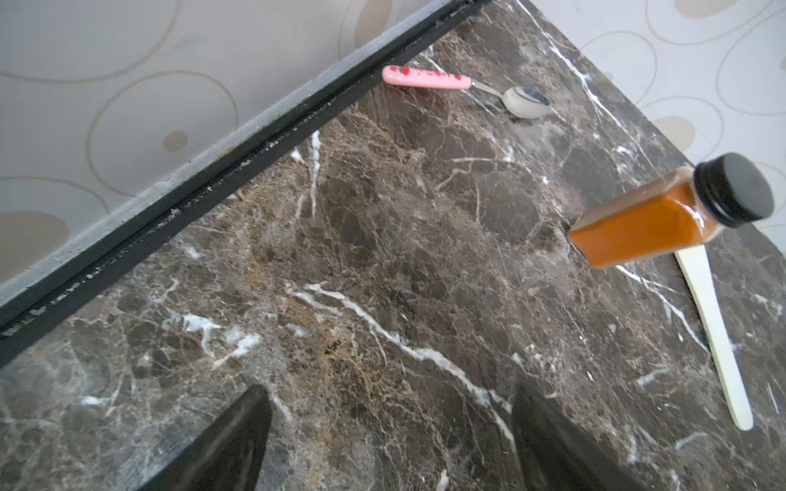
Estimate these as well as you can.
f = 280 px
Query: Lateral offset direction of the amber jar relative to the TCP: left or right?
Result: right
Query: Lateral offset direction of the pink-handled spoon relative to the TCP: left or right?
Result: right
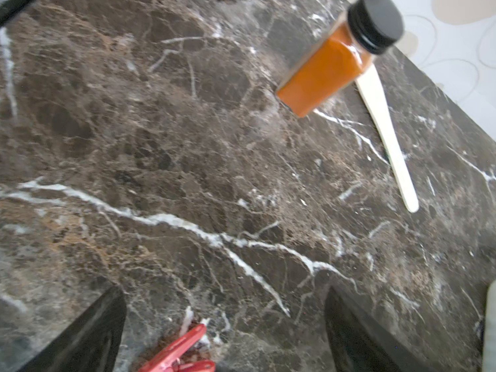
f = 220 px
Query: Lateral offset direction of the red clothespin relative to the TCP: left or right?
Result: left
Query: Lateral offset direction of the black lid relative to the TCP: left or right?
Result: right
